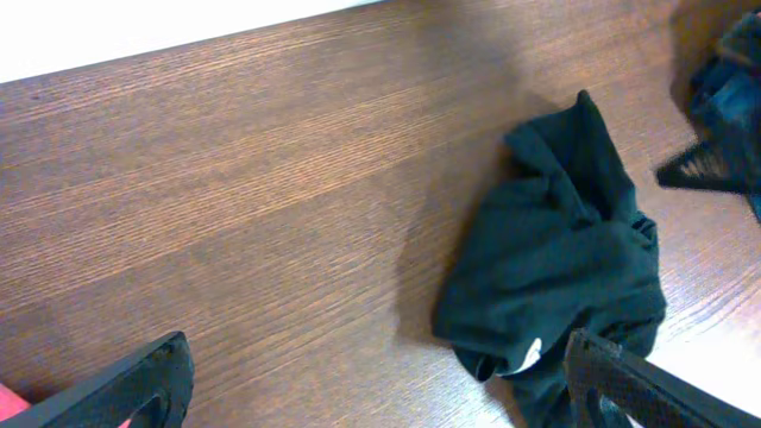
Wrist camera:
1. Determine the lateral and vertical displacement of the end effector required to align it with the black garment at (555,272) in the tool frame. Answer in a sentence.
Aligning the claw with the black garment at (555,272) in the end effector's frame takes 13cm right and 9cm down.
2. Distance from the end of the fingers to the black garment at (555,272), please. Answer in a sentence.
Measured from the fingertips, the black garment at (555,272) is 23cm away.
